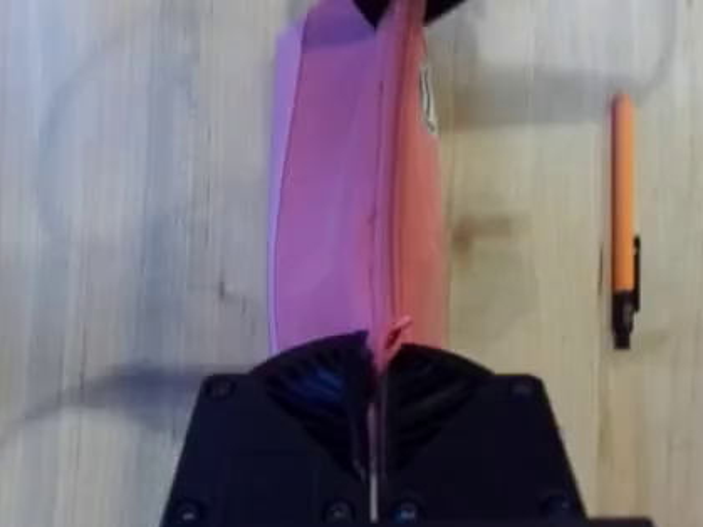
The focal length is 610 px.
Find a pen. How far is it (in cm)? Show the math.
Location: (623, 182)
Endpoints: (625, 94), (625, 348)
Size in the image = 348 − 94 = 254 px
Real size ≈ 14.5 cm
Distance = focal length × real size ÷ size in the image = 610 × 14.5 ÷ 254 = 34.8 cm
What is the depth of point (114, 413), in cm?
29.5
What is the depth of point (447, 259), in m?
0.333
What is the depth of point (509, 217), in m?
0.341
